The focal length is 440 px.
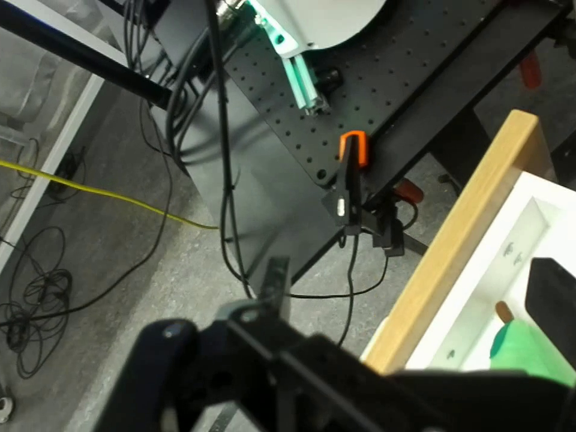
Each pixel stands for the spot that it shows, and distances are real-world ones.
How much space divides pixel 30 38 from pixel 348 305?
966 mm

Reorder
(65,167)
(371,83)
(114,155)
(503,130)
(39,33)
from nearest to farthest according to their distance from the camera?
(503,130)
(371,83)
(39,33)
(114,155)
(65,167)

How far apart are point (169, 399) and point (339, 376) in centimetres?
3.4

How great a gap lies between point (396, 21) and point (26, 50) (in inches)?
92.56

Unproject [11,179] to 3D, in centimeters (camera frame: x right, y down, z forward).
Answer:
(-139.5, -18.7, 233.8)

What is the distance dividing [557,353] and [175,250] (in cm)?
154.8

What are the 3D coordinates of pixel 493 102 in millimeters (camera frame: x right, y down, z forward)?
(543, -301, 1129)

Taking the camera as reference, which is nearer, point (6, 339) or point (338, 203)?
point (338, 203)

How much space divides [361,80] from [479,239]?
0.24 m

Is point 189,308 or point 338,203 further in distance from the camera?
point 189,308

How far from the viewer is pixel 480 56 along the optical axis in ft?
1.35

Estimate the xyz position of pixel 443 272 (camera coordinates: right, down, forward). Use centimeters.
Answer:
(10.5, 3.8, 29.2)

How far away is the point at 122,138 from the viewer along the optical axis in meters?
2.09

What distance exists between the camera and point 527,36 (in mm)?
391

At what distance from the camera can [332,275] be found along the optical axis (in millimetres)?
1282

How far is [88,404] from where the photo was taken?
1783mm

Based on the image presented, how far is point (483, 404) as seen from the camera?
0.277 feet

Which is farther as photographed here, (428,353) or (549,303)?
(428,353)

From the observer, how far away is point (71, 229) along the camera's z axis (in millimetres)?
2154

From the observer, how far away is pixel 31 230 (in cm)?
236.7

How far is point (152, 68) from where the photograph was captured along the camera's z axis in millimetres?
712

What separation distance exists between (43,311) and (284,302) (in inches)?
91.32

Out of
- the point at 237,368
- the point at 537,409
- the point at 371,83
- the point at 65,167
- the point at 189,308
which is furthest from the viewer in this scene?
the point at 65,167
